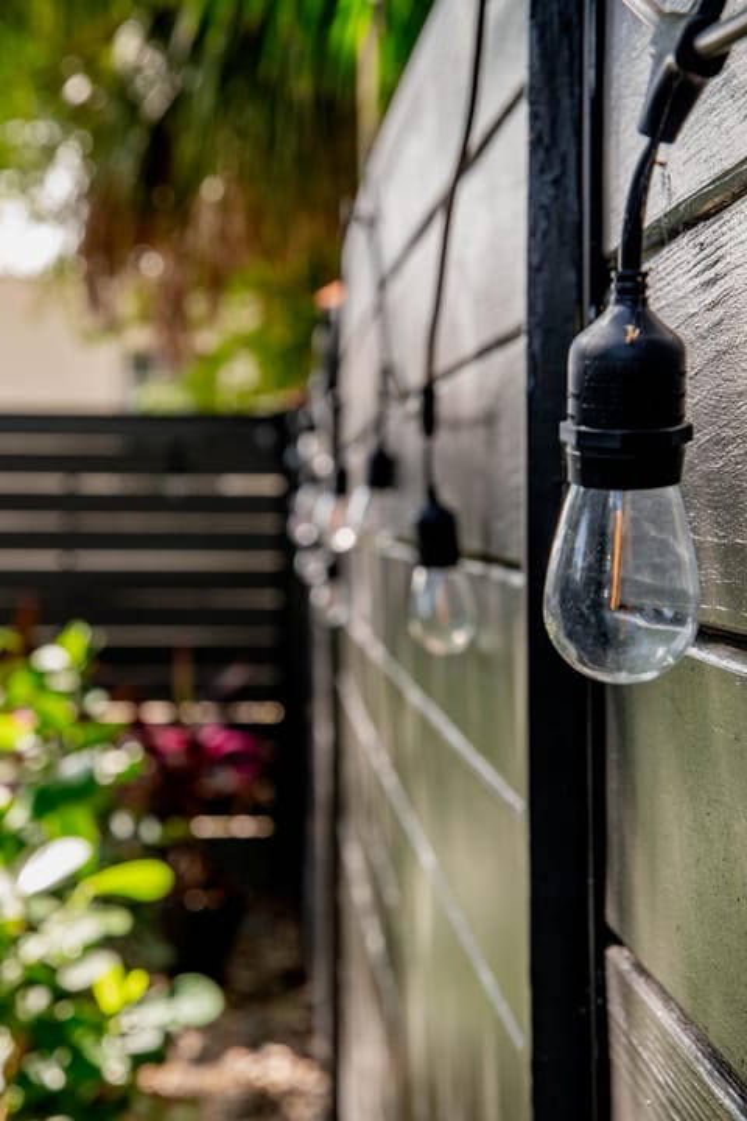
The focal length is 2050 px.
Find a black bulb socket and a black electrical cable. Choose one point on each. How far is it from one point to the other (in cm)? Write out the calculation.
Black bulb socket: at (626, 397), depth ≈ 63.0 cm
Black electrical cable: at (637, 210), depth ≈ 62.9 cm
Offset in the image plane ≈ 5.7 cm
Depth offset = 63.0 - 62.9 = 0.1 cm
Total distance = √(offset in the image plane² + depth offset²) = √(5.7² + 0.1²) = 5.7 cm
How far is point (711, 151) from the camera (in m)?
0.675
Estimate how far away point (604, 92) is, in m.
0.789
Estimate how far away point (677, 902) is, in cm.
72.0
